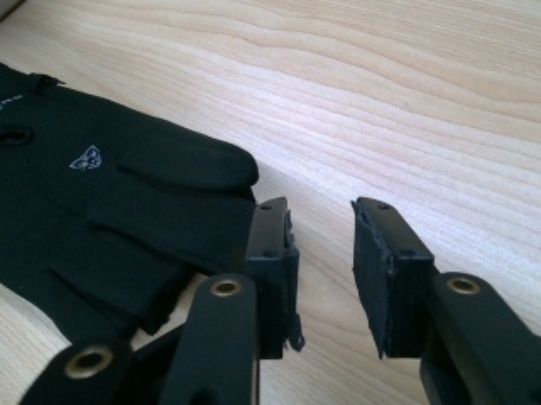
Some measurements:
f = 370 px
Give me the range from the camera to the point at <95, 294>.
Answer:
Approx. 15.1 cm.
As seen in the photo, which lies farther from the camera: the point at <76, 132> or the point at <332, 181>?
Answer:
The point at <76, 132>.
Which sits further from the lens, the point at <349, 252> or the point at <16, 302>?
Answer:
The point at <16, 302>.
Could you figure out which of the point at <328, 201> and the point at <208, 83> is farther away?
Answer:
The point at <208, 83>.
Determine the distance from the point at <208, 83> to the point at <16, 302>.
Answer:
Approx. 14.9 cm.
Please estimate how far the point at <76, 132> lies from the point at <332, 181>.
Answer:
Approx. 13.6 cm.
Please compute the straight-line distance between the point at <349, 252> and the point at <328, 201>.
Answer:
Approx. 2.6 cm.
